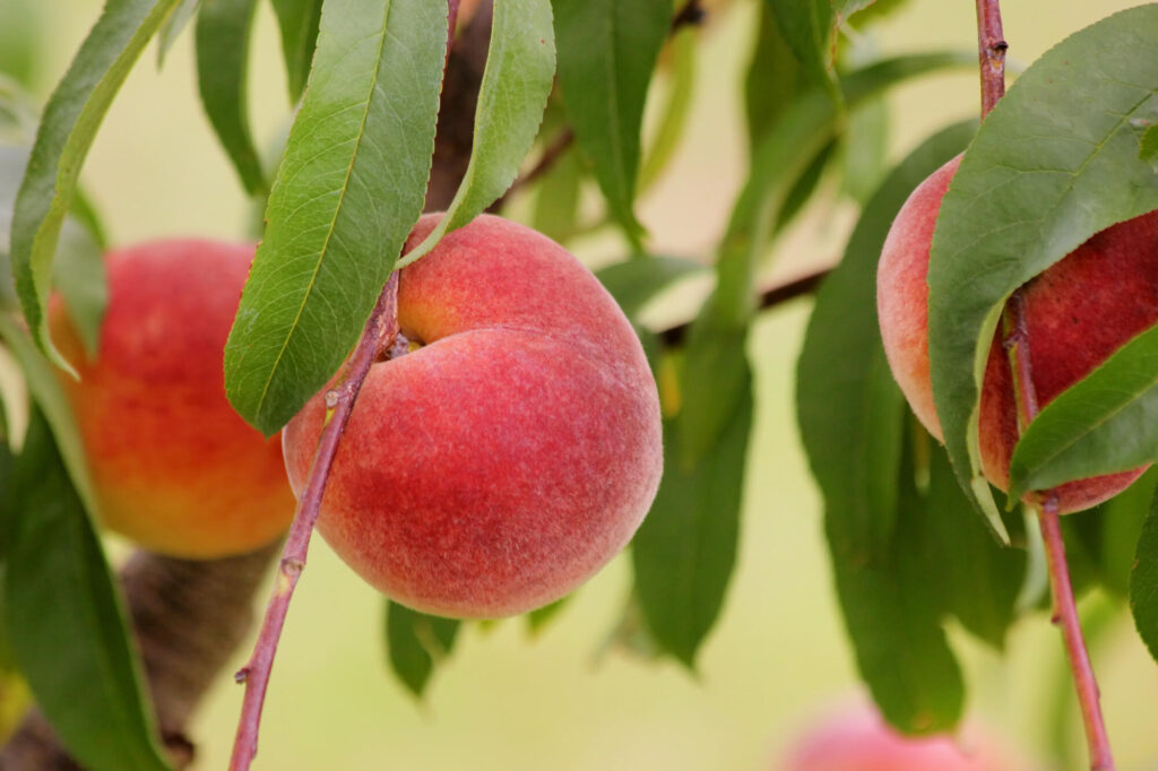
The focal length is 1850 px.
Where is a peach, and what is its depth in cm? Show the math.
Pixel: (492, 433)
Endpoints: (426, 611), (559, 245)
Size in the image = sqrt((559 - 426)**2 + (611 - 245)**2) = 389 px
True size ~ 7.0 cm
Distance = focal length * true size / size in the image = 1850 * 7.0 / 389 = 33.3 cm
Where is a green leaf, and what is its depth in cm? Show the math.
Pixel: (875, 470)
Endpoints: (880, 188), (899, 725)
Size in the image = sqrt((899 - 880)**2 + (725 - 188)**2) = 537 px
True size ~ 14.1 cm
Distance = focal length * true size / size in the image = 1850 * 14.1 / 537 = 48.6 cm
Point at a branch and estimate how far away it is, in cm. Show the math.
Pixel: (309, 516)
Endpoints: (230, 765), (396, 273)
Size in the image = sqrt((396 - 230)**2 + (765 - 273)**2) = 519 px
True size ~ 8.4 cm
Distance = focal length * true size / size in the image = 1850 * 8.4 / 519 = 29.9 cm
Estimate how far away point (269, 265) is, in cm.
31.7
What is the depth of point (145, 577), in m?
0.606
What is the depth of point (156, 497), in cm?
50.7
